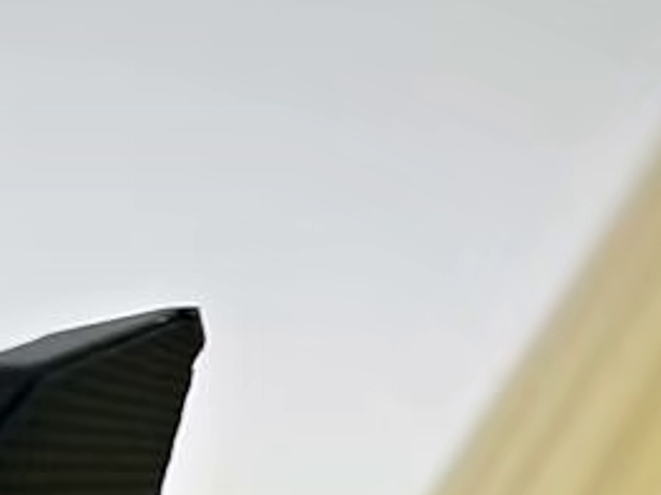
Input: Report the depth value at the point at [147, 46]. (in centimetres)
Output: roughly 74.2cm
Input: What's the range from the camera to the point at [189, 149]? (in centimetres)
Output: roughly 72.7cm
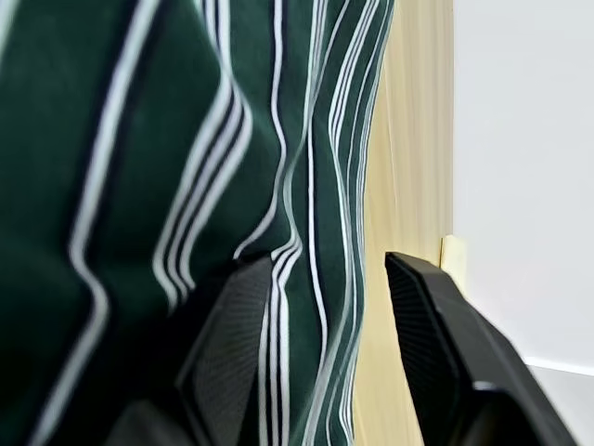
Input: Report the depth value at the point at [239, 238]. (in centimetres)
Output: roughly 9.0cm
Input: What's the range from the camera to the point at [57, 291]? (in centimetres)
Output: roughly 6.2cm
